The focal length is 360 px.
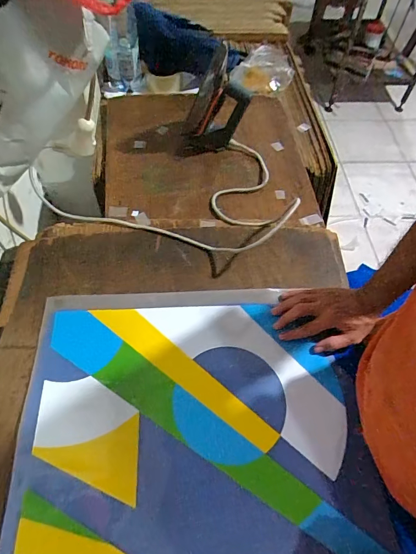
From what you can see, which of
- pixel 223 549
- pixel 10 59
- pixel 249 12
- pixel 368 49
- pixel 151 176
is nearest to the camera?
pixel 10 59

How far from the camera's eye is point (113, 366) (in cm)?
57.1

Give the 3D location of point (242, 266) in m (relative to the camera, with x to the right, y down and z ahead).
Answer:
(0.066, -0.019, 0.686)

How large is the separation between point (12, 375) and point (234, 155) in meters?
0.637

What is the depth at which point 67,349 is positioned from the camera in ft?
1.904

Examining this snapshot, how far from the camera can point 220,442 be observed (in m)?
0.523

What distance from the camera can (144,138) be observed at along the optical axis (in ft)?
2.783

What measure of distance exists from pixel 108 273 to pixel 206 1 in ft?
3.483

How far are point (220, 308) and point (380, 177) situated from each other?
5.961ft

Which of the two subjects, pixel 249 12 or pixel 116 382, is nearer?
pixel 116 382

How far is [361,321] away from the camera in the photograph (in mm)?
582

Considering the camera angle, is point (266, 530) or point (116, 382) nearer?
point (266, 530)

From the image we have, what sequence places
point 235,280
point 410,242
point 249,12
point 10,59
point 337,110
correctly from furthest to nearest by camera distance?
point 337,110
point 249,12
point 235,280
point 410,242
point 10,59

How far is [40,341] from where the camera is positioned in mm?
587

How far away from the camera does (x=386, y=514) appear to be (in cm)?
47.2

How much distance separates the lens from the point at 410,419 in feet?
1.121

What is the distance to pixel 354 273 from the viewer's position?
1.554 metres

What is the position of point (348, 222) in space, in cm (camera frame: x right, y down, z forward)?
(69.7, -27.0, 179.7)

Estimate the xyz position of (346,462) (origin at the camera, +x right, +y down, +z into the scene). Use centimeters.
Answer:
(19.6, 26.2, 50.9)

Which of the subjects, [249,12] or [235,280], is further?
[249,12]

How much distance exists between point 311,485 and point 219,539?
141 millimetres

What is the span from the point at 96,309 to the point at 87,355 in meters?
0.082

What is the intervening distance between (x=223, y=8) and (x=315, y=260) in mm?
991
